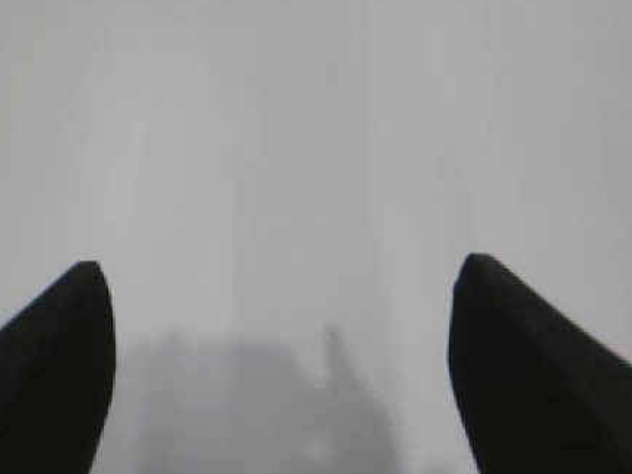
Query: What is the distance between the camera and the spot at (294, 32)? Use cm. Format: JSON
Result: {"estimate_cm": 29.0}
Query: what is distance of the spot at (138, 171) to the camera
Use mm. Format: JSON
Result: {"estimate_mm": 257}
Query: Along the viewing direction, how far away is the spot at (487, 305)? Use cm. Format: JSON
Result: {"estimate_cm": 10.4}
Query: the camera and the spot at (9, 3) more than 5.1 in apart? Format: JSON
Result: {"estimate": true}
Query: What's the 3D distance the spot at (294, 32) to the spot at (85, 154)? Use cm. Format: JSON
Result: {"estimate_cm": 9.8}
